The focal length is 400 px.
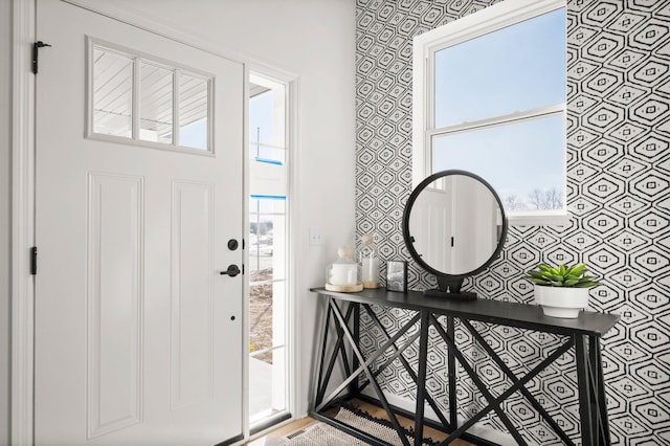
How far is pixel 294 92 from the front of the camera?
93.6 inches

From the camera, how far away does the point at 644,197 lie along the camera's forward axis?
1.67 metres

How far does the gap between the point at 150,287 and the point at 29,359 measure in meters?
0.48

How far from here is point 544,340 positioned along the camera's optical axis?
191 cm

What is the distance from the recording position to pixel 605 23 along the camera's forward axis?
177 centimetres

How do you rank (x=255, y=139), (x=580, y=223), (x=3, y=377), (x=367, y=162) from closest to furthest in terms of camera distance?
(x=3, y=377) → (x=580, y=223) → (x=255, y=139) → (x=367, y=162)

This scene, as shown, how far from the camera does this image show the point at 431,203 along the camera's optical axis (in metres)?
2.24

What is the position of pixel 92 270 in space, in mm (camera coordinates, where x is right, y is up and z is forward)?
(-965, -190, 1604)

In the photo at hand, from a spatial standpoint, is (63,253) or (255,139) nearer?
(63,253)

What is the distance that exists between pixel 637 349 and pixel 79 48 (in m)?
2.56

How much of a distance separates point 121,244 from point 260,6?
1430 mm

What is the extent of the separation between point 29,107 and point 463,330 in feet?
7.20

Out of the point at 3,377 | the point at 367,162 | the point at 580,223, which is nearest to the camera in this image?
the point at 3,377

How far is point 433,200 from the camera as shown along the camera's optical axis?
88.1 inches

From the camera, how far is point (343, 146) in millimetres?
2693

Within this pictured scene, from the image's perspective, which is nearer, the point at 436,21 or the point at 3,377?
the point at 3,377

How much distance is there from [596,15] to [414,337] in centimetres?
172

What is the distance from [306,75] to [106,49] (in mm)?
1106

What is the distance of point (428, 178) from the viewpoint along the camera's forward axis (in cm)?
221

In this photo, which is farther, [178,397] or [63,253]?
[178,397]

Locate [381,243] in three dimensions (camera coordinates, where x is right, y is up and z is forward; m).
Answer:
(0.30, -0.13, 2.61)

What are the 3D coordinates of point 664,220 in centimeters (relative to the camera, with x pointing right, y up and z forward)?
(132, 1, 162)

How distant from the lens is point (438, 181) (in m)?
2.23
